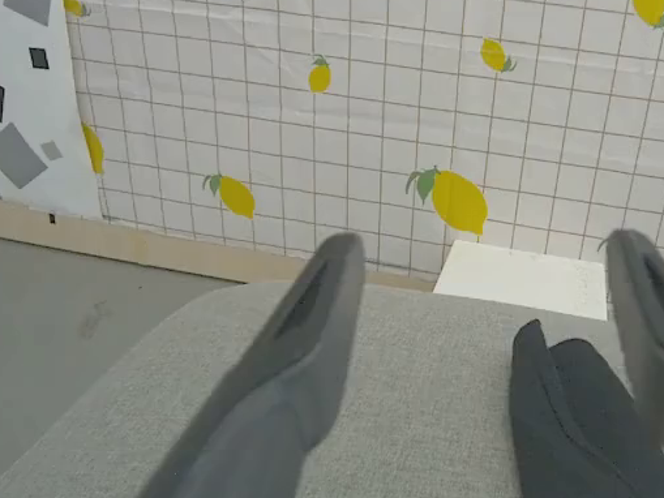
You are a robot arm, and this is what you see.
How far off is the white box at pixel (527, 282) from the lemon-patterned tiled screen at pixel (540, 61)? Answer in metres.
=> 0.287 metres
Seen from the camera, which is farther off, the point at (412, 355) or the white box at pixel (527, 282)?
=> The white box at pixel (527, 282)
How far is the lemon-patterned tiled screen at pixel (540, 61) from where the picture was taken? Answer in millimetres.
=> 768 millimetres
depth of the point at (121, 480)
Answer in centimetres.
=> 29.0 centimetres
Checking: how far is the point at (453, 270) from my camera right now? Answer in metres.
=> 0.858 metres
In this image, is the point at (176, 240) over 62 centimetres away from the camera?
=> Yes
